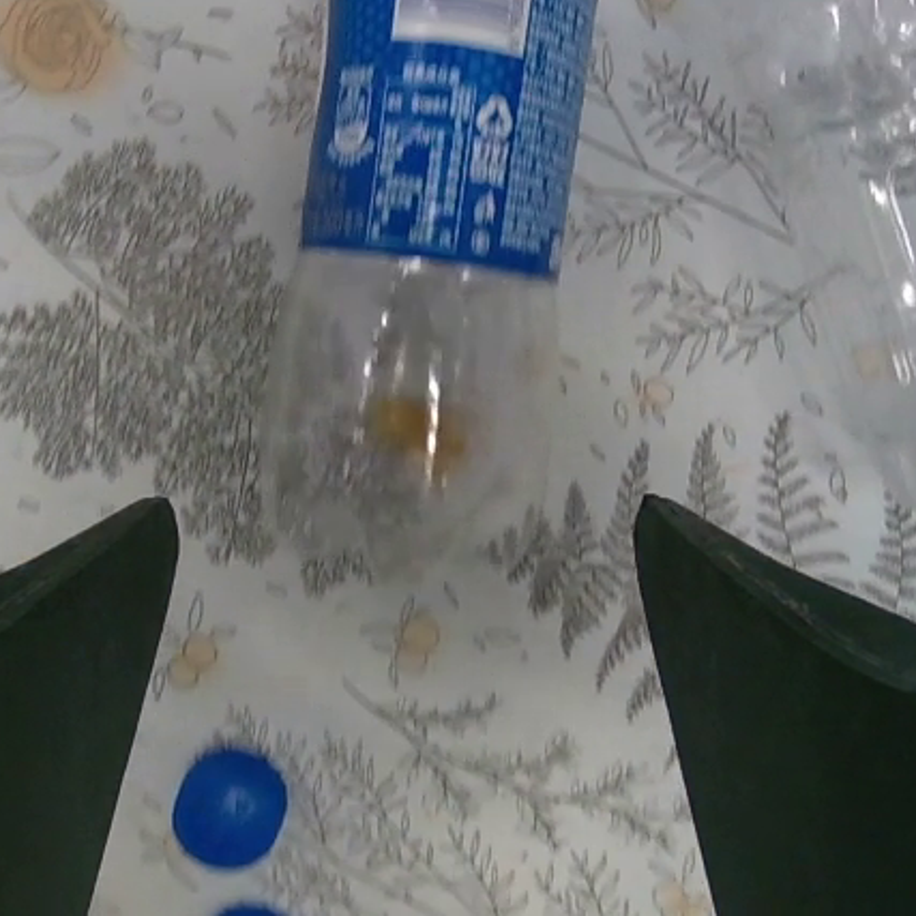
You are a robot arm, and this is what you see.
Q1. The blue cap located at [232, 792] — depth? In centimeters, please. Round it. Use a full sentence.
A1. In camera coordinates, the blue cap located at [232, 792] has a depth of 23 centimeters.

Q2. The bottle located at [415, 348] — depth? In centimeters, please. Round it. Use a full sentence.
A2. In camera coordinates, the bottle located at [415, 348] has a depth of 22 centimeters.

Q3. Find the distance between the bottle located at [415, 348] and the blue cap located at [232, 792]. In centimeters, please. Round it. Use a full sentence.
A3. The straight-line distance between the bottle located at [415, 348] and the blue cap located at [232, 792] is 13 centimeters.

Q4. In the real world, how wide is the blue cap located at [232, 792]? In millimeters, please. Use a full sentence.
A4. The width of the blue cap located at [232, 792] is 29 millimeters.

